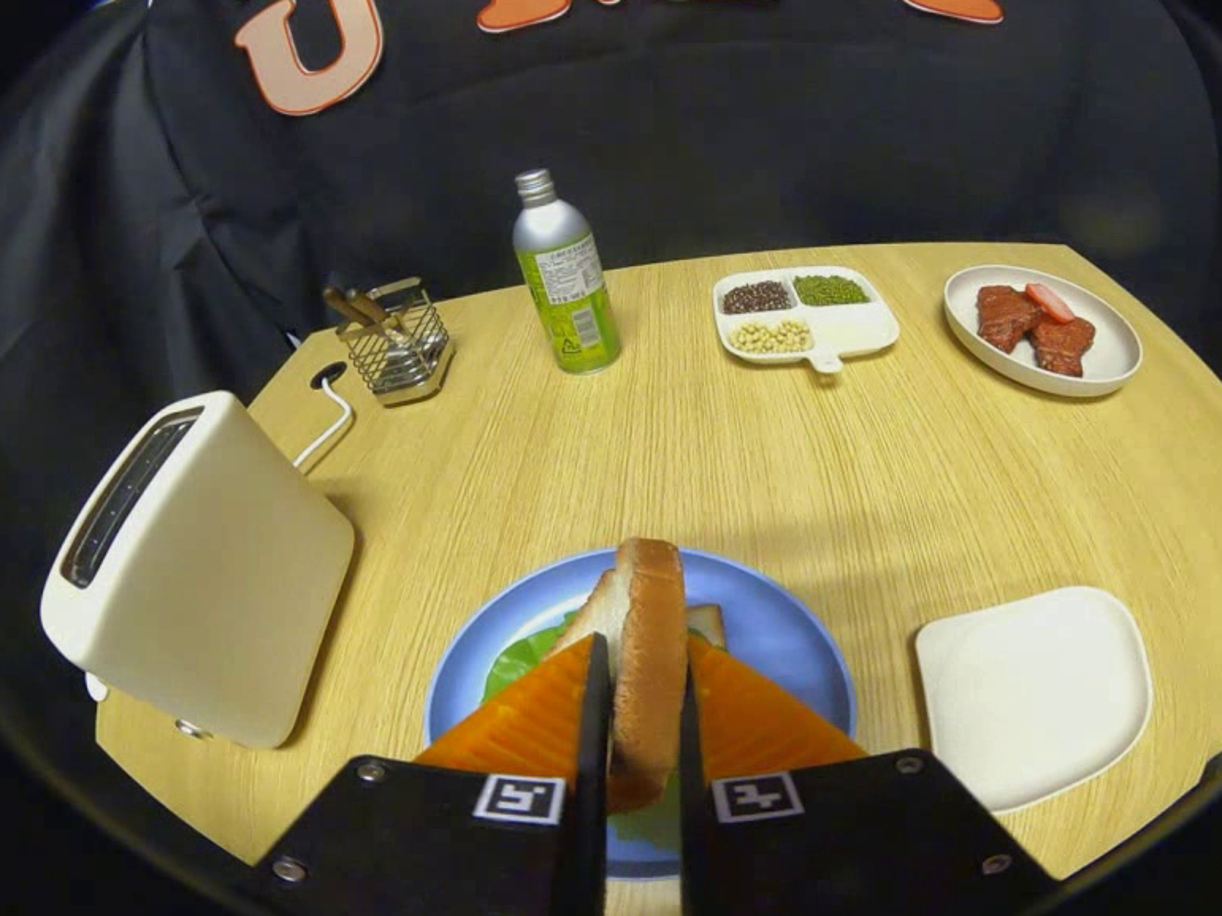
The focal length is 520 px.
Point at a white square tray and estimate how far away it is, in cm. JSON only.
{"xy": [1031, 690], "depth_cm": 17.3}
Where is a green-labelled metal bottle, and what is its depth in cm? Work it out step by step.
Location: (565, 276)
Opposite edges: (525, 283), (600, 260)
Apparent size = √((600 - 525)² + (283 - 260)²) = 78 px
Physical size ≈ 6.2 cm
Distance from the camera = focal length · physical size / apparent size = 520 · 6.2 / 78 = 41.3 cm
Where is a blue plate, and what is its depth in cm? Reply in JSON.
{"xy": [786, 633], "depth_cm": 23.0}
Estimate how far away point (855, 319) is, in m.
0.43
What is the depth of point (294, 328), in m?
0.80
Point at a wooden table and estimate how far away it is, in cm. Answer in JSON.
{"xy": [723, 458], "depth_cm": 34.9}
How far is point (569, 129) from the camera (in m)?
0.54
